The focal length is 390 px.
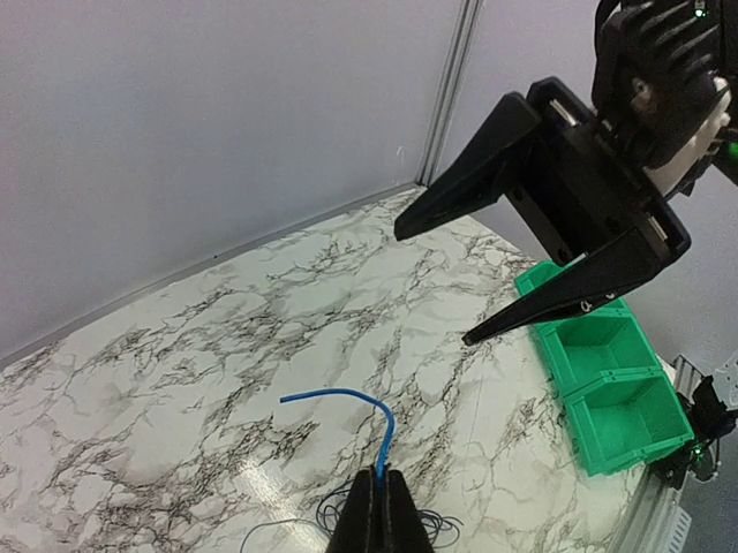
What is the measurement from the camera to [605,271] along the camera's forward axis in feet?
0.427

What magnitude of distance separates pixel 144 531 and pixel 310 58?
0.660m

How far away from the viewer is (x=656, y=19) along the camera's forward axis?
0.214ft

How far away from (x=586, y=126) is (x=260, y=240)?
59.6 cm

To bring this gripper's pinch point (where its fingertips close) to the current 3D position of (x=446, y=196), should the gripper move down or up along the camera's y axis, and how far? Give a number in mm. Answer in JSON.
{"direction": "up", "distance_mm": 89}

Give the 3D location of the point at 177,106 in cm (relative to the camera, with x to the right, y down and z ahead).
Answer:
(-25.7, -23.0, 42.3)

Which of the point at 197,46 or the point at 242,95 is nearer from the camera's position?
the point at 197,46

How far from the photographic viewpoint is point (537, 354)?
1.884 ft

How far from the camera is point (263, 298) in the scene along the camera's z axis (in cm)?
56.8

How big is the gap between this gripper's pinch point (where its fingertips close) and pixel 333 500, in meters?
0.339

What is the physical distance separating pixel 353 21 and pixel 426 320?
0.491m

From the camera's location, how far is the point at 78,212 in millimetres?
400

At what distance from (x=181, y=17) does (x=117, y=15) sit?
0.081 metres

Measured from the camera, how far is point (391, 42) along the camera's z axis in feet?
1.976

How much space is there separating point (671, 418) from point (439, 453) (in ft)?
1.181

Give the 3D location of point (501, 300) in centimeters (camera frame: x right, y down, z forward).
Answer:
(21.7, 2.7, 65.4)

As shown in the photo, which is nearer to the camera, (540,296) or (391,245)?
(540,296)

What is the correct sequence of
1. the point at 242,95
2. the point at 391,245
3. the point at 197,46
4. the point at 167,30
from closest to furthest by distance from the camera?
1. the point at 167,30
2. the point at 197,46
3. the point at 242,95
4. the point at 391,245

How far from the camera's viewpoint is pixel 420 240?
73.7 centimetres

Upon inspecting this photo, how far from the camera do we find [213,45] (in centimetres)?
40.4

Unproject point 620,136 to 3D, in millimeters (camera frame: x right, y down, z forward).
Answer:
(91, -55, 118)

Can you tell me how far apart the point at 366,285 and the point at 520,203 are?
1.461ft

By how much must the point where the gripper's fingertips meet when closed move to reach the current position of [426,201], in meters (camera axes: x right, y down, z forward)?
(0.019, -0.087, 0.063)

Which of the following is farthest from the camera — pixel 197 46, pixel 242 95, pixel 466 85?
pixel 466 85

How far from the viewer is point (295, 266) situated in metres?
0.629

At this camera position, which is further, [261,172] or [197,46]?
[261,172]

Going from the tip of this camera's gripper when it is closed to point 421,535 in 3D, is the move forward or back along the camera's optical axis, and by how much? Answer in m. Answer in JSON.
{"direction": "back", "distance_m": 0.031}
